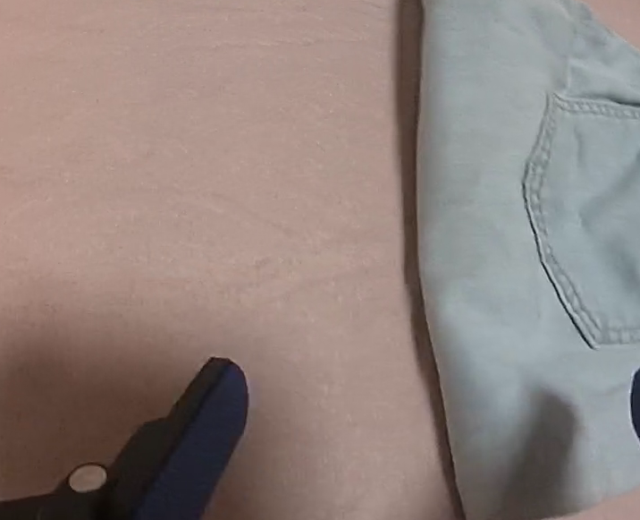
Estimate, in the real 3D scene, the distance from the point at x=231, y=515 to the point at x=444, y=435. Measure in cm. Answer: 6.0 centimeters
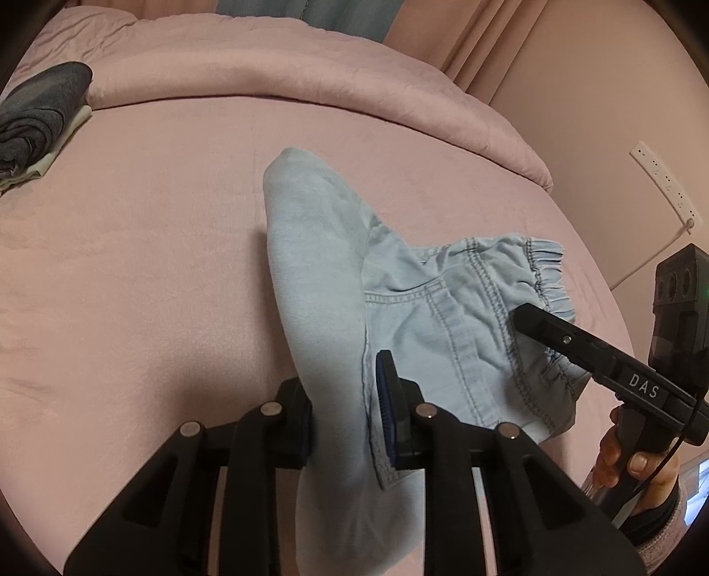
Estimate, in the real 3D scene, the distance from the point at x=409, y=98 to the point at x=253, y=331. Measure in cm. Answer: 49.3 centimeters
